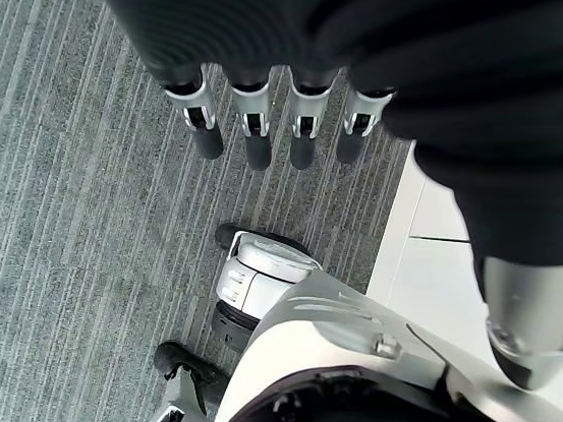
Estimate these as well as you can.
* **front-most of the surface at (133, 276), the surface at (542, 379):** The surface at (542, 379).
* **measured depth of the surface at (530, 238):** 6.0 cm.
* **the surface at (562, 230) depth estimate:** 5.7 cm.
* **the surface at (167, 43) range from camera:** 8.1 cm.
